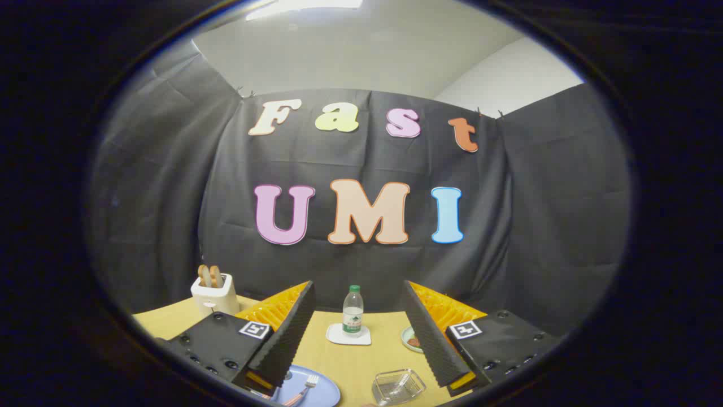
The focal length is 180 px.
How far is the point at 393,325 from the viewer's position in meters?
0.54

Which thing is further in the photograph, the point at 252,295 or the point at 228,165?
the point at 228,165

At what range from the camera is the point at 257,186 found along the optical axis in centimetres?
73.1

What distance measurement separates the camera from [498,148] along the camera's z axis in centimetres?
82.4

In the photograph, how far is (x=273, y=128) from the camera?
2.557 feet

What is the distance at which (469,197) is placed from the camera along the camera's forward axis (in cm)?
79.5

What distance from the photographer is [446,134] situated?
840mm

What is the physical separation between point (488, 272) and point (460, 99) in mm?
1725

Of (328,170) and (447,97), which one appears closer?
(328,170)

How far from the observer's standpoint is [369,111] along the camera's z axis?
0.82m

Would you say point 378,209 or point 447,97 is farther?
point 447,97

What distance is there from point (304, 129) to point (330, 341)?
3.274 ft

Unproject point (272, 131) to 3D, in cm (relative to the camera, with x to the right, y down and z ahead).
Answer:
(-47.4, -46.0, 77.6)

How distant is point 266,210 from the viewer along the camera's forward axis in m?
0.72

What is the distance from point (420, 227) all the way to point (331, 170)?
0.47 m

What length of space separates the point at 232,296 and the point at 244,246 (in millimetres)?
354

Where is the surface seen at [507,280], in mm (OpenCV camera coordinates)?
(732, 410, 680)
